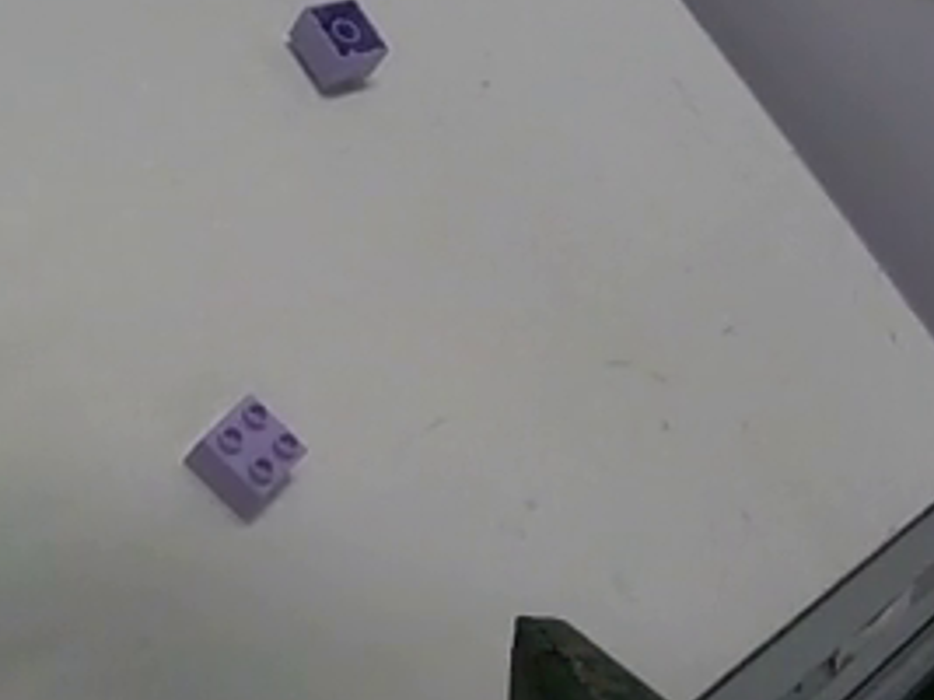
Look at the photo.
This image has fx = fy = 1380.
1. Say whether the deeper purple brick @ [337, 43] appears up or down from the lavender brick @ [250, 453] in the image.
Up.
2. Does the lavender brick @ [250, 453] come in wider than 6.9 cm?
Nope.
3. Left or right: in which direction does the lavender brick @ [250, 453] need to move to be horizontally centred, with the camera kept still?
Right.
